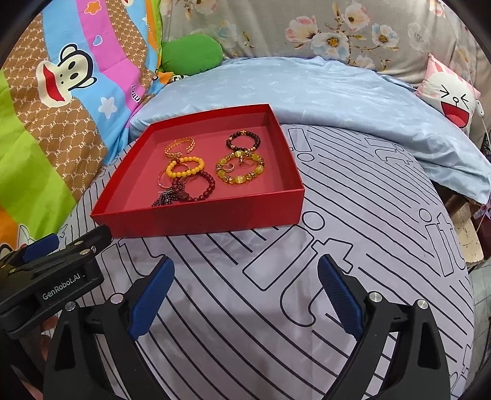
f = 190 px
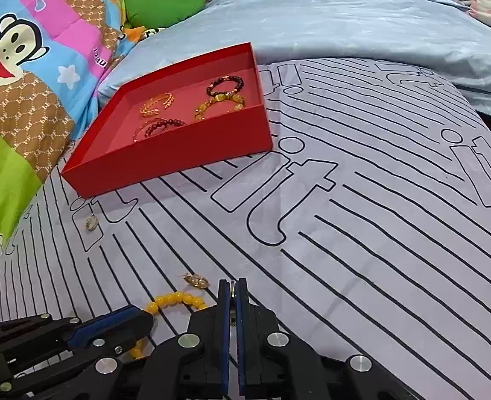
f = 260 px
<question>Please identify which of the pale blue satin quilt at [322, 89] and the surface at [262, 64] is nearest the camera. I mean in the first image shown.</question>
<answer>pale blue satin quilt at [322, 89]</answer>
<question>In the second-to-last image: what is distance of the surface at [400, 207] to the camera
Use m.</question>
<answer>0.189</answer>
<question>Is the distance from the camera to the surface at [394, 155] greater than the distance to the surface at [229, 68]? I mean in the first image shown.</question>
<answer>no</answer>
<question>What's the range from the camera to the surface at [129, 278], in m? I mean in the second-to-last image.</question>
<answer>0.170</answer>
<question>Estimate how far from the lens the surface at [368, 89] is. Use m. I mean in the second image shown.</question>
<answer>0.290</answer>
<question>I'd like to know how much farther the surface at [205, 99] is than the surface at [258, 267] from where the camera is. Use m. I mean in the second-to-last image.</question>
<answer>0.232</answer>
